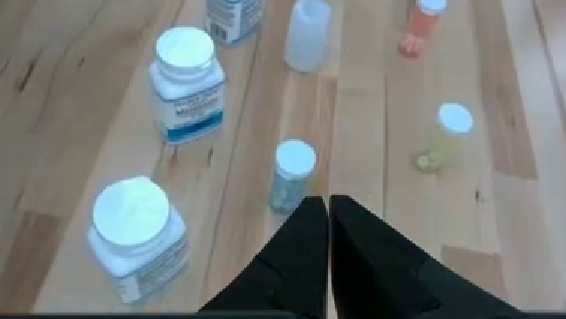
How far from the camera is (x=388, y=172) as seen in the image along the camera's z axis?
39.4 cm

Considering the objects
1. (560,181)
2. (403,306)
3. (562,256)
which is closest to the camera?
(403,306)

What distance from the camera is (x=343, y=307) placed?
9.3 cm

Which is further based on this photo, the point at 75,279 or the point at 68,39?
the point at 68,39

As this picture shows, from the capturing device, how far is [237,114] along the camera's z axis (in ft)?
1.327

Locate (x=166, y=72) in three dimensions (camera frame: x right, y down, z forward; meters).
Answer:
(-0.077, -0.058, 0.320)

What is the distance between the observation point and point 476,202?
15.37 inches

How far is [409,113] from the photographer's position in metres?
0.432

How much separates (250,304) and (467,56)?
1.573 ft

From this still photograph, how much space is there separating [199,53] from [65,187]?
0.139 metres

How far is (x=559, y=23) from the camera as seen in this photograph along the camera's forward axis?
1.756 feet

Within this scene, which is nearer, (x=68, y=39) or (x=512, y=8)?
(x=68, y=39)

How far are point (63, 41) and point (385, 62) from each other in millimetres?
295

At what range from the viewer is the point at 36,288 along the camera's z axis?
1.014ft

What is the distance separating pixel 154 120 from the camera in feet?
1.263

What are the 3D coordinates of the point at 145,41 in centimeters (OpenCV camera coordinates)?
(-12.4, -10.8, 43.4)

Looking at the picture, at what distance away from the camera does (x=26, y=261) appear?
0.317 m

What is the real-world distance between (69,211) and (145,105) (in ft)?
0.347

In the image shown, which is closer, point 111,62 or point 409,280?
point 409,280

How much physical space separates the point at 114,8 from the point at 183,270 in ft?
0.873

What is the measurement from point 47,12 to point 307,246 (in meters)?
0.446

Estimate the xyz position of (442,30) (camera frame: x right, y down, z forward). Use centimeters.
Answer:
(16.6, -13.5, 49.9)

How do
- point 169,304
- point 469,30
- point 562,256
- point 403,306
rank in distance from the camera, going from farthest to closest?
point 469,30 > point 562,256 > point 169,304 > point 403,306
